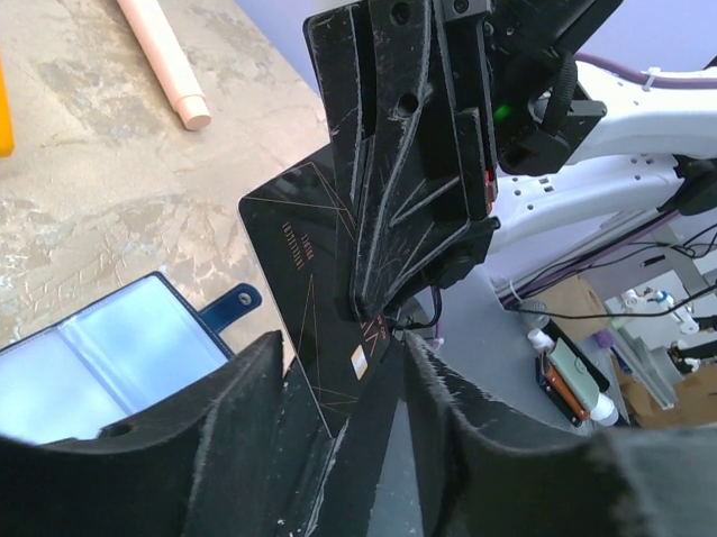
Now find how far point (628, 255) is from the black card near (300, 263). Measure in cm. 73.8
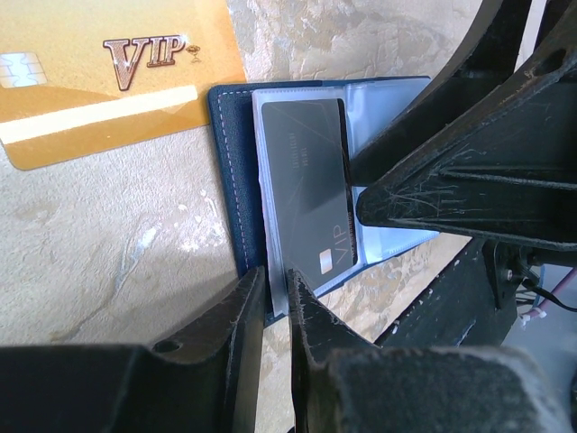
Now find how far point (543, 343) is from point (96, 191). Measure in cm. 53.2
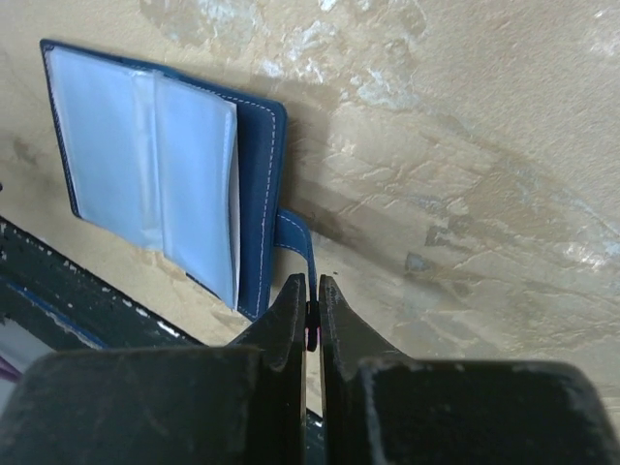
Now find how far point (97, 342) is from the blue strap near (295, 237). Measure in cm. 22.9
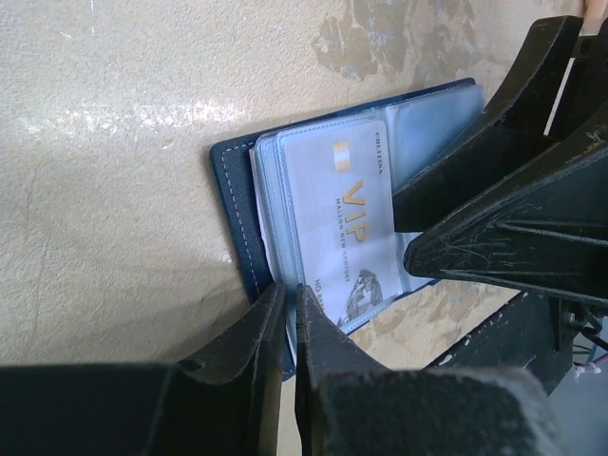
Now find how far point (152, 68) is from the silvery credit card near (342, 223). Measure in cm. 8.9
